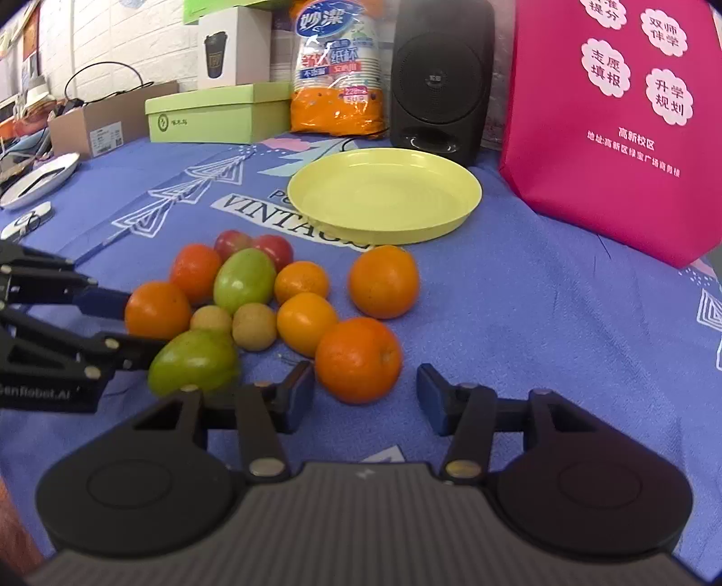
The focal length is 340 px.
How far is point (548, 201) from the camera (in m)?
0.30
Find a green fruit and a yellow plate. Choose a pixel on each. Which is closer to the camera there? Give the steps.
Green fruit: pixel (244, 279), depth ≈ 18.9 cm
Yellow plate: pixel (364, 196), depth ≈ 32.1 cm
Depths: 18.9 < 32.1
Answer: green fruit
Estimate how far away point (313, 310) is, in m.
0.17
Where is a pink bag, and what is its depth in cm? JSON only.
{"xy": [613, 141], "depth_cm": 25.7}
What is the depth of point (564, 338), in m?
0.19
